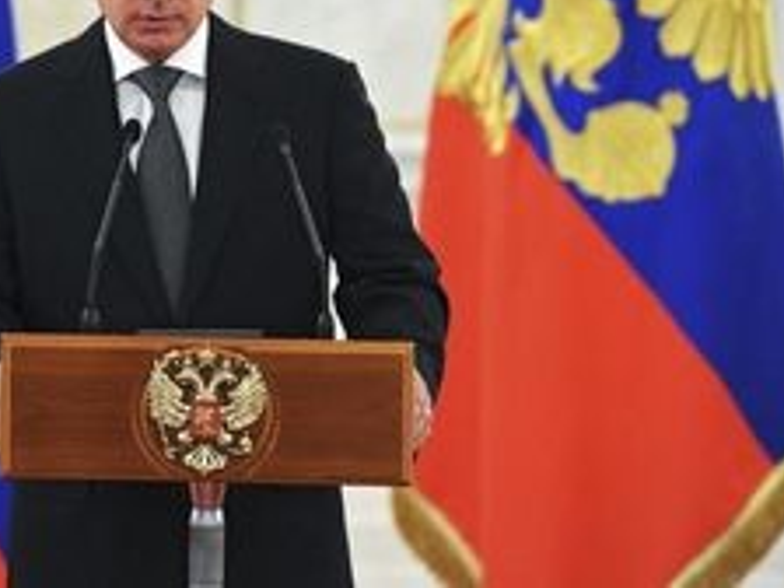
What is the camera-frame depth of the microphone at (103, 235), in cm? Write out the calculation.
Edges: (133, 118), (85, 330)
Physical size across the line of sight ≈ 21.1 cm
Size in pixels = √((133 − 85)² + (330 − 118)²) = 217 px
Focal length ≈ 9340 px
Depth = focal length × physical size ÷ size in pixels = 9340 × 21.1 ÷ 217 = 908.2 cm
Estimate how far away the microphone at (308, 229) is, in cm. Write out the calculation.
Edges: (285, 130), (332, 338)
Physical size across the line of sight ≈ 20.9 cm
Size in pixels = √((332 − 285)² + (338 − 130)²) = 213 px
Depth = focal length × physical size ÷ size in pixels = 9340 × 20.9 ÷ 213 = 916.5 cm
